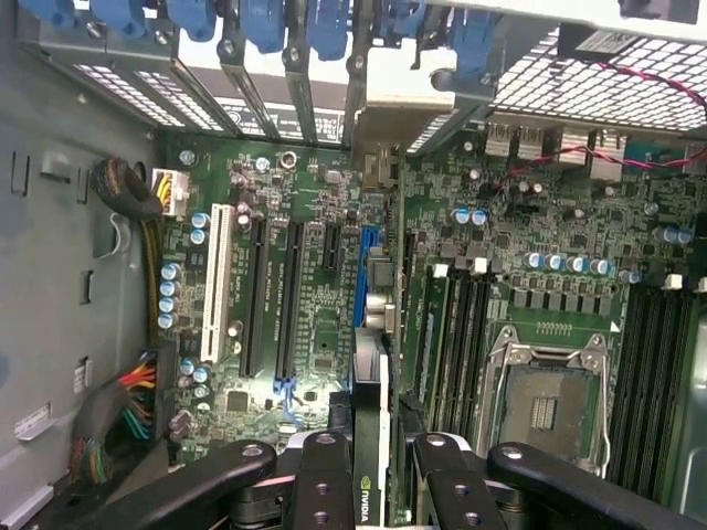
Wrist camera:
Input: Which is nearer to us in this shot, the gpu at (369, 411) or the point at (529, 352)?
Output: The gpu at (369, 411)
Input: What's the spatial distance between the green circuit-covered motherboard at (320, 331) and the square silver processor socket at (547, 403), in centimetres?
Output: Approximately 14.3 centimetres
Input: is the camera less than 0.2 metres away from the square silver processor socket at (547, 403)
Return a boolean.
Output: False
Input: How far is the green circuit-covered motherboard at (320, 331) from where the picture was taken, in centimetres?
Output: Approximately 25.1 centimetres
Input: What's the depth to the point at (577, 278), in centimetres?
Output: Approximately 25.6 centimetres
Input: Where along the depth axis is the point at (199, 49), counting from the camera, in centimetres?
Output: Approximately 13.4 centimetres
